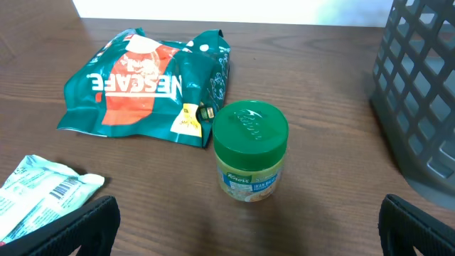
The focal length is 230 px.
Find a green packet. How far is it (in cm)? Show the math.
Position in the image: (146, 91)
Endpoints: (74, 74), (225, 90)
Size in pixels = √((225 - 74)² + (90 - 74)²) = 152 px
Physical size ≈ 19.9 cm
Depth = focal length × physical size / size in pixels = 230 × 19.9 / 152 = 30.1 cm
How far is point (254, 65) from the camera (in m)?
0.425
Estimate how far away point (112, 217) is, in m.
0.091
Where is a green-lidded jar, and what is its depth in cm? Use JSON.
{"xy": [250, 123], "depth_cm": 20.0}
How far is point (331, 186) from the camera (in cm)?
24.6
